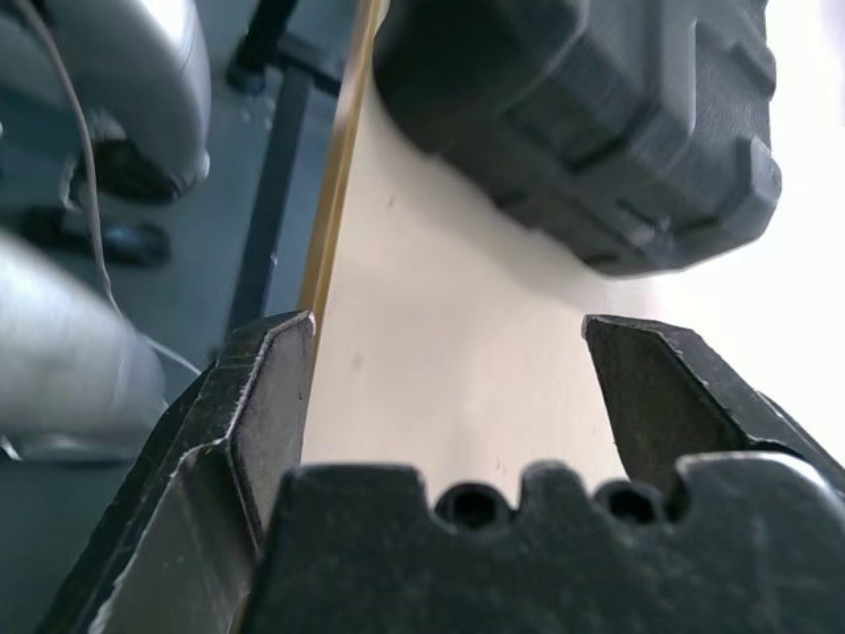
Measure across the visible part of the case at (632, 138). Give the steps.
Actual span ≈ 12.3 cm
Edges: (408, 138), (770, 138)
Span in pixels = 770 - 408 = 362 px
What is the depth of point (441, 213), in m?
0.174
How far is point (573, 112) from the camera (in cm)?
14.1
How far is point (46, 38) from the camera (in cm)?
30.0
